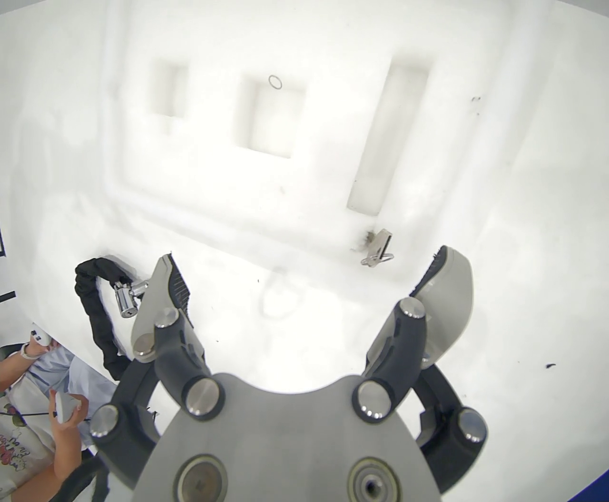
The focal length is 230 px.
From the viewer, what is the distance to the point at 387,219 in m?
0.15

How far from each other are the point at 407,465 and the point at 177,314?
0.267ft

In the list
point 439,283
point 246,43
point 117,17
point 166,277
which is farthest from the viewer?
point 117,17

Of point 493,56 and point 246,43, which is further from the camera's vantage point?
point 246,43

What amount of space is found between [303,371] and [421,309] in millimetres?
215

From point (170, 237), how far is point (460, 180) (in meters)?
0.28

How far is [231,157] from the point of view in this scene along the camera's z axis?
0.575ft

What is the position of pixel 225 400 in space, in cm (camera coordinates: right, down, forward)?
(-1.9, 4.1, 5.6)

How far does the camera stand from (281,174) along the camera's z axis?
0.17m

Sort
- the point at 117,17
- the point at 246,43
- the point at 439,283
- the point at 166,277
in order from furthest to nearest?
the point at 117,17, the point at 246,43, the point at 166,277, the point at 439,283

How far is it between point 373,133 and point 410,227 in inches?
2.56

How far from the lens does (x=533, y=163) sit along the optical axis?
140 mm

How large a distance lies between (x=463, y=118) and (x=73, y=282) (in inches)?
21.36

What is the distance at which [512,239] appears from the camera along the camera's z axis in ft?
0.51

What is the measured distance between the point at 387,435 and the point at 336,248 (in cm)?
12.1

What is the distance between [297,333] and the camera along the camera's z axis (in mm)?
239

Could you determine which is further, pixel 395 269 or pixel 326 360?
pixel 326 360

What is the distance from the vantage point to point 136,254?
0.939 ft

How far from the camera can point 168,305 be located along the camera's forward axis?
91mm

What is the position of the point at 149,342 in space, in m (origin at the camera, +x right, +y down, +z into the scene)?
(-0.053, 0.037, 0.079)

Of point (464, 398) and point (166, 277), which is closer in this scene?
point (166, 277)

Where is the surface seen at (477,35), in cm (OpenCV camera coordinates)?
(9.6, -10.9, 10.9)

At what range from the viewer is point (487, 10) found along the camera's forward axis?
10.3 centimetres
